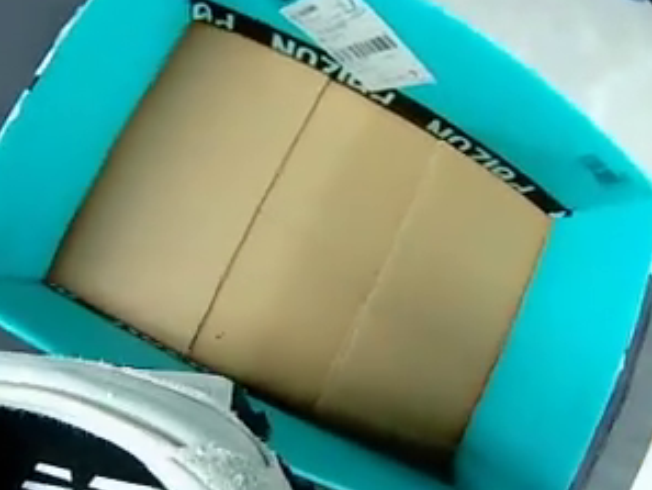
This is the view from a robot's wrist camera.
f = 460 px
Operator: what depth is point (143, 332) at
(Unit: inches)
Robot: Point (143, 332) sits 13.6 inches from the camera.
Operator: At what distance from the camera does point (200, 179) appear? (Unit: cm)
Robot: In this image, the depth of point (200, 179) is roughly 37.0 centimetres.
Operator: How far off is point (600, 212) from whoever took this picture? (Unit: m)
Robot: Measured from the camera, point (600, 212) is 0.356 metres away.
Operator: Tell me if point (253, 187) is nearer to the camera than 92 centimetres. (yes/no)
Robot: Yes.
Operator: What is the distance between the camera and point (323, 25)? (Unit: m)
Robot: The camera is separated from point (323, 25) by 0.327 metres.
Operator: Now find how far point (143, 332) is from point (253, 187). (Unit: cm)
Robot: From point (253, 187) to point (143, 332) it is 14.8 centimetres.
